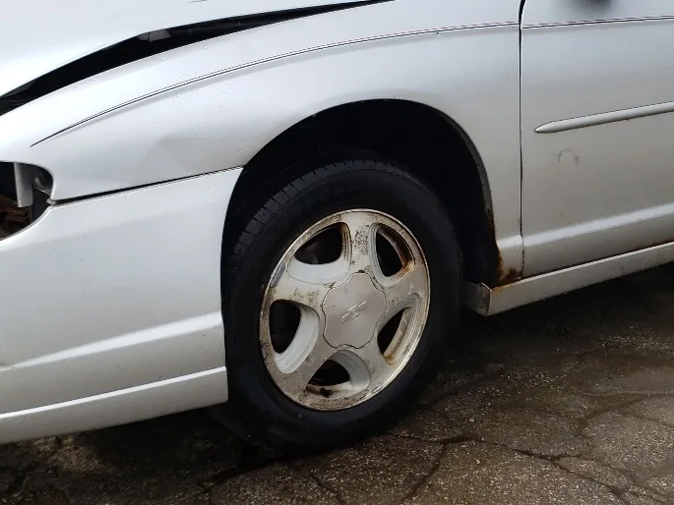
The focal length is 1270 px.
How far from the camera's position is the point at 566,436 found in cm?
314

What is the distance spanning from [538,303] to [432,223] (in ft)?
3.77

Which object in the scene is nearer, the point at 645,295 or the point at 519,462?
the point at 519,462

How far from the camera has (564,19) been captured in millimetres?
3169

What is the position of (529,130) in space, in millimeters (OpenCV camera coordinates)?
(478, -303, 3113)

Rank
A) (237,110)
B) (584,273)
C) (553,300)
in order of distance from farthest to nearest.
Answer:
1. (553,300)
2. (584,273)
3. (237,110)

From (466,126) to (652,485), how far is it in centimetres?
93

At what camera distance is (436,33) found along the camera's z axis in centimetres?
298

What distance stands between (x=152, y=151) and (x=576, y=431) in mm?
1311

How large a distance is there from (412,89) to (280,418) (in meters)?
0.81

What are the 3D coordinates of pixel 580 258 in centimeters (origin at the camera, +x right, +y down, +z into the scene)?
(64, 2, 334)

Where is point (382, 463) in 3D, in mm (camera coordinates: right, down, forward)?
(108, 496, 3021)

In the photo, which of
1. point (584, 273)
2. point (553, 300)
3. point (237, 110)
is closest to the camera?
point (237, 110)

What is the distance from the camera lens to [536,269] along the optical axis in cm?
326

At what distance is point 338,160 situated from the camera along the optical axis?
2888 mm

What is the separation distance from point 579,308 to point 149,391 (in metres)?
1.84

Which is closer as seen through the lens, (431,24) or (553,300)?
(431,24)

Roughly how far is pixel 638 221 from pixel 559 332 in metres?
0.57

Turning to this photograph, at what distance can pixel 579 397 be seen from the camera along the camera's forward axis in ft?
11.1

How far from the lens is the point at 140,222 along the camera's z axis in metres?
2.56

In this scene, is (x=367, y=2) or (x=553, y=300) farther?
(x=553, y=300)

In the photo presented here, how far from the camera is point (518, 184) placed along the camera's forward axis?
10.3ft

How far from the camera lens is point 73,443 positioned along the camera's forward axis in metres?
3.19
